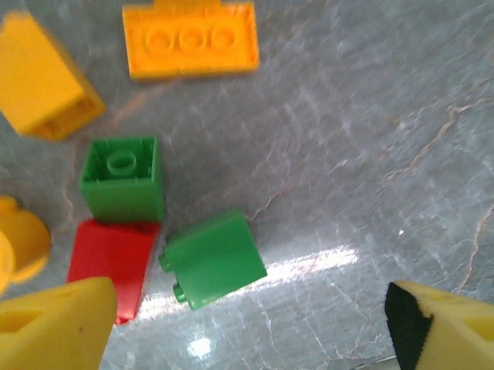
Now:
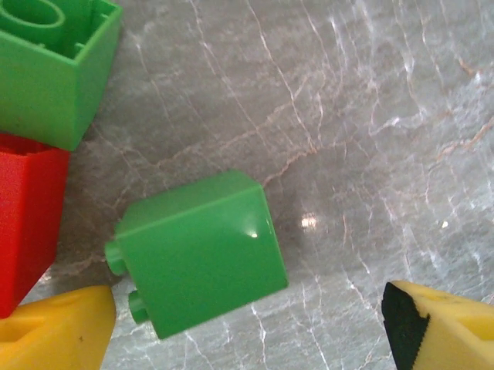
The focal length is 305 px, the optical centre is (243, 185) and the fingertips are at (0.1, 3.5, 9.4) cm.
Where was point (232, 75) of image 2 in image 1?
[226, 149]
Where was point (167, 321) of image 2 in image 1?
[195, 299]
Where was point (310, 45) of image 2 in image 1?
[274, 123]
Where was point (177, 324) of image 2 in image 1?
[201, 301]
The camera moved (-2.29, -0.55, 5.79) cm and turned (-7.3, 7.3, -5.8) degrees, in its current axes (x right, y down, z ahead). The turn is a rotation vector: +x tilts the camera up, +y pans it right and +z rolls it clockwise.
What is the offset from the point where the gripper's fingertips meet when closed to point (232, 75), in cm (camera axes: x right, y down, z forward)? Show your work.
Match in image 1: (226, 149)
Lens distortion: small
Without the rotation = (226, 149) rotated by (7.3, -7.3, 5.8) degrees = (192, 104)
Disparity in x = 192 - 232 = -40 px
Pixels from centre = 192 - 243 = -51 px
Depth = (focal length * move right - pixels from centre * move ahead) / disparity = (305 * (-2.29) - (-51) * 5.79) / (-40) = (-698.45 - (-295.29)) / (-40) = -403.16 / (-40) = 10.1 cm
Right of the camera = (x - centre x) * depth / focal length = (232 - 243) * 10.1 / 305 = -0.4 cm
Down from the camera = (y - centre y) * depth / focal length = (75 - 185) * 10.1 / 305 = -3.6 cm
Offset = (right, down, depth) - fingertips = (-0.4, -3.6, 10.1) - (0.1, 3.5, 9.4) = (-0.5, -7.1, 0.7) cm
Between the fingers? no
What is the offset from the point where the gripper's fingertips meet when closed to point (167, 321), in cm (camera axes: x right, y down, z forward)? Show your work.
Match in image 1: (195, 299)
Lens distortion: small
Without the rotation = (195, 299) rotated by (7.3, -7.3, 5.8) degrees = (147, 252)
Disparity in y = 252 - 321 = -69 px
Pixels from centre = 252 - 185 = 67 px
Depth = (focal length * move down - pixels from centre * move ahead) / disparity = (305 * (-0.55) - 67 * 5.79) / (-69) = (-167.75 - 387.93) / (-69) = -555.68 / (-69) = 8.1 cm
Right of the camera = (x - centre x) * depth / focal length = (167 - 243) * 8.1 / 305 = -2.0 cm
Down from the camera = (y - centre y) * depth / focal length = (321 - 185) * 8.1 / 305 = 3.6 cm
Offset = (right, down, depth) - fingertips = (-2.0, 3.6, 8.1) - (0.1, 3.5, 9.4) = (-2.1, 0.1, -1.3) cm
Between the fingers? maybe
